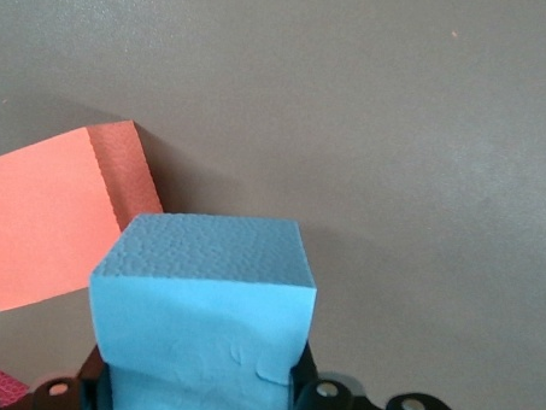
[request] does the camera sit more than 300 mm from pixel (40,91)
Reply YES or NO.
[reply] NO
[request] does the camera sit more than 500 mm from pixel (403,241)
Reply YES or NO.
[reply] NO
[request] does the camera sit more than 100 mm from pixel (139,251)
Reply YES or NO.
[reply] YES
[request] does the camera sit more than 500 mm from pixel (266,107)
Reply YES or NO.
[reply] NO
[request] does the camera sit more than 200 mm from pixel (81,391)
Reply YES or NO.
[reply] NO
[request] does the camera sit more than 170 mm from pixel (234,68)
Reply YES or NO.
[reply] YES
